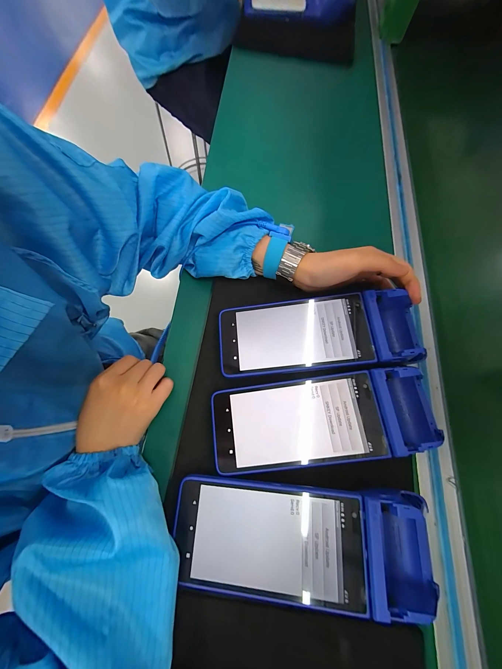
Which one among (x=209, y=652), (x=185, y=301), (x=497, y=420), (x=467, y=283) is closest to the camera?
(x=209, y=652)

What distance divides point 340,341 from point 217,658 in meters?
0.295

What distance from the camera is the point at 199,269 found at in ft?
0.996

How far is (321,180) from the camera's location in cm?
79.8

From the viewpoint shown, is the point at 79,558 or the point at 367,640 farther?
the point at 367,640

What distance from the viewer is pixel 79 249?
0.711 feet

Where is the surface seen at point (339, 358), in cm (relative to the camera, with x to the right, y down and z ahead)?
(9.1, 2.5, 25.3)

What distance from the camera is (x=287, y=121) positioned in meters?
0.662

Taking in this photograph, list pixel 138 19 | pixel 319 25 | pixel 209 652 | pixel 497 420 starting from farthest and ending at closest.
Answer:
pixel 497 420
pixel 138 19
pixel 319 25
pixel 209 652

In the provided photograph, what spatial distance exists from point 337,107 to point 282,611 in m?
0.883

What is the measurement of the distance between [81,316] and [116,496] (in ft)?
0.627

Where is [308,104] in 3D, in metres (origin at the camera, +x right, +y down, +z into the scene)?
(0.142, -0.568, 0.600)

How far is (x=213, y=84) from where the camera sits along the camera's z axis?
717 millimetres

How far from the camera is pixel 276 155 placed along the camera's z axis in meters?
0.772

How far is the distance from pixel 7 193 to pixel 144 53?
88.8 centimetres

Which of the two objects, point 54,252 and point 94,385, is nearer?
point 54,252

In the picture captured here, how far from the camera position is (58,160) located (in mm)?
196

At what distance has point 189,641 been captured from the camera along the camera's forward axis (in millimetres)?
205

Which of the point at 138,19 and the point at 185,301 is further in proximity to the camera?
the point at 138,19

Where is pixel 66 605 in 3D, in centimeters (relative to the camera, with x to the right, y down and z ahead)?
(-13.0, 19.2, 17.3)

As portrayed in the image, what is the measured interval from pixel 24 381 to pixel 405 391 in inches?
14.59

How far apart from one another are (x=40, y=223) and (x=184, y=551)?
297mm

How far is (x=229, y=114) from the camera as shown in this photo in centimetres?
72.4
